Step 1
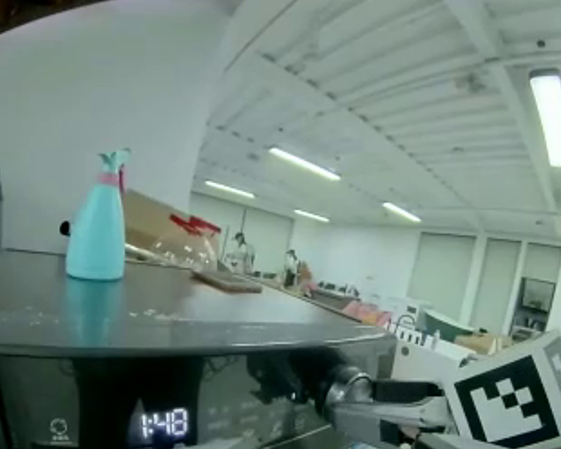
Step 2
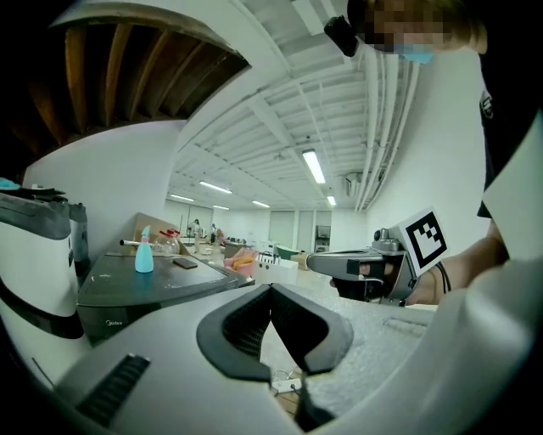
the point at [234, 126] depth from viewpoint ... 1.78 meters
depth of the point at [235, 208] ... 6.22 meters
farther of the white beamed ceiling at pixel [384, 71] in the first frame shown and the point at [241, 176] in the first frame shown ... the point at [241, 176] in the first frame shown
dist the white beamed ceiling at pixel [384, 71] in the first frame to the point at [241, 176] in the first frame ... 3.91 meters
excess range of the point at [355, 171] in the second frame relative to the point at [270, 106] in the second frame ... 1.22 meters
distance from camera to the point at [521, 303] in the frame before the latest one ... 3.47 meters
